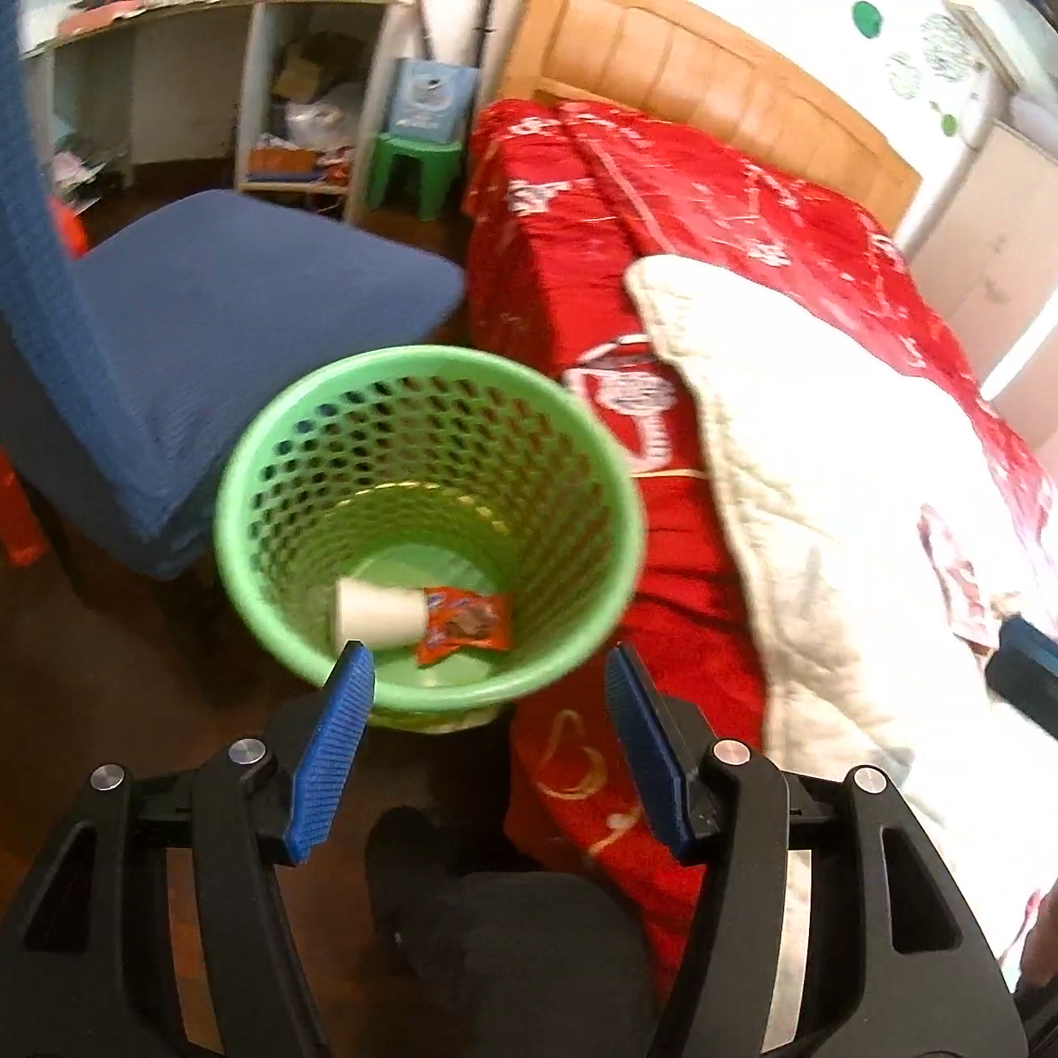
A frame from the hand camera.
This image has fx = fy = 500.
Input: How much is the width of the white paper cup at pixel (385, 618), in millimetres? Number only.
Output: 57
Input: Check the length of the white paper cup at pixel (385, 618). Answer in millimetres. Number only.
Output: 86
Input: Hey, which is nearer the camera, the orange snack wrapper at pixel (461, 618) or the green stool at pixel (439, 159)?
Output: orange snack wrapper
